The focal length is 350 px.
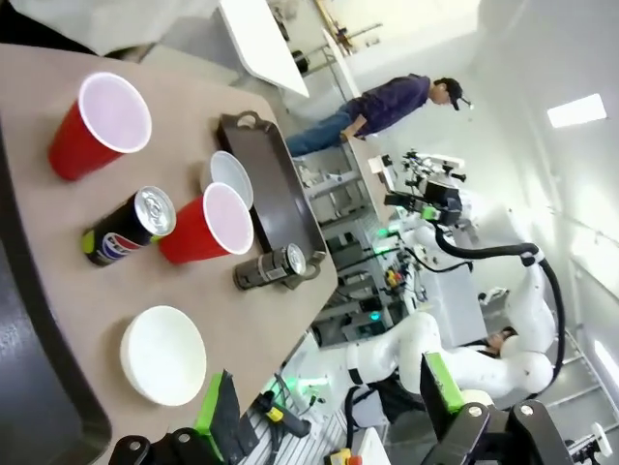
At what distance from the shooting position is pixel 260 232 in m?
0.69

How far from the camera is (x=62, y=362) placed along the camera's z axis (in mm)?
270

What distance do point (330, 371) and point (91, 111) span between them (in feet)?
2.53

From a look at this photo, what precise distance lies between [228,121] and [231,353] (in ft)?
1.54

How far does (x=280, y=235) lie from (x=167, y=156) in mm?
302

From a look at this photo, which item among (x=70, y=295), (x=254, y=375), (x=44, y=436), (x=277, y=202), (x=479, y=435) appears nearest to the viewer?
(x=479, y=435)

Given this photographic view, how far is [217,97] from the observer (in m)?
0.74

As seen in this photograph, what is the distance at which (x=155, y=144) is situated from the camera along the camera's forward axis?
52.4cm

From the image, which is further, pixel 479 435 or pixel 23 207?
pixel 23 207

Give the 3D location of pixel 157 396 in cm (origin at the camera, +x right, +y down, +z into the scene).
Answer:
(-15.6, 16.9, 33.1)

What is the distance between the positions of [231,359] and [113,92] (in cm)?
41.5

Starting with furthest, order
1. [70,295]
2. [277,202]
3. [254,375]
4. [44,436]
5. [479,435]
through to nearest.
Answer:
[277,202] > [254,375] > [70,295] > [44,436] > [479,435]

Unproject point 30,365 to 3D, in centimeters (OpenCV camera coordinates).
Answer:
(-25.9, 11.9, 24.8)

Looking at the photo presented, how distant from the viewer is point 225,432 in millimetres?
111

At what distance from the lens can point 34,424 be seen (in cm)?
22.4

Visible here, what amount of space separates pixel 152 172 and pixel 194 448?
48.8 centimetres

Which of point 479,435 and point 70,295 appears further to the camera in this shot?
point 70,295

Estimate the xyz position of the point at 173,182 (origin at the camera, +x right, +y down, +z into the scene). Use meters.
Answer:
(-0.208, -0.093, 0.539)

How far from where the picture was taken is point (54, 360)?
0.27 meters

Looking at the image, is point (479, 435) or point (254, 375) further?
point (254, 375)

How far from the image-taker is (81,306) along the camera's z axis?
0.34 metres

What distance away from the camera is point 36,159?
31.9 cm

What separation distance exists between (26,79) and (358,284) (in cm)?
193.0
